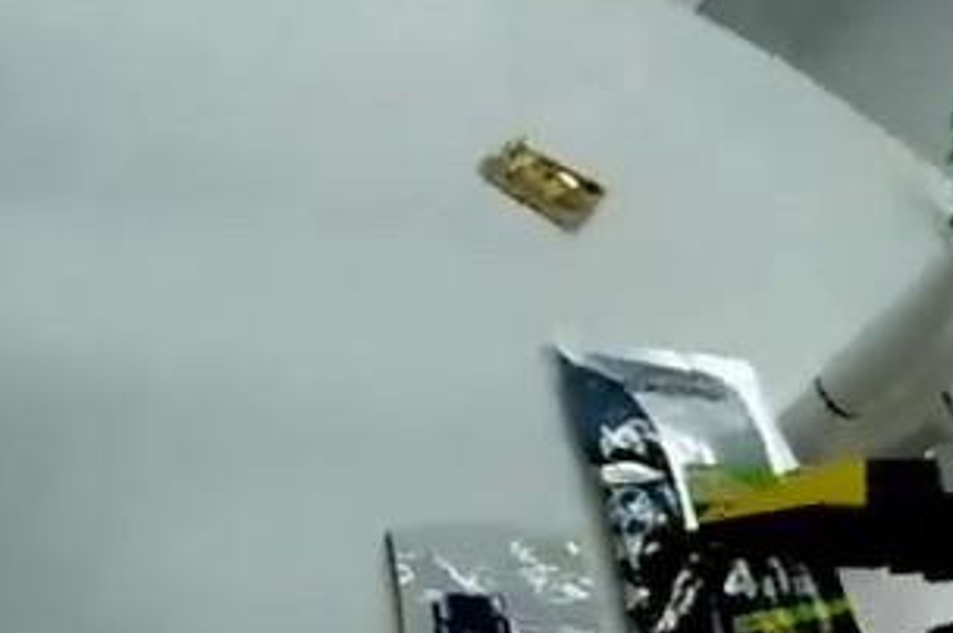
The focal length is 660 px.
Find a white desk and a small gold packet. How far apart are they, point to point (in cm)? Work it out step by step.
White desk: pixel (86, 267), depth: about 19.1 cm
Small gold packet: pixel (543, 183), depth: about 35.4 cm
Offset in the image plane: about 17.7 cm
Depth offset = 35.4 - 19.1 = 16.3 cm
Distance = sqrt(offset in the image plane^2 + depth offset^2) = sqrt(17.7^2 + 16.3^2) = 24.1 cm
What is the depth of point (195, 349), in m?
0.20
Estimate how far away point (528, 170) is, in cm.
35.3
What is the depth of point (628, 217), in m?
0.38
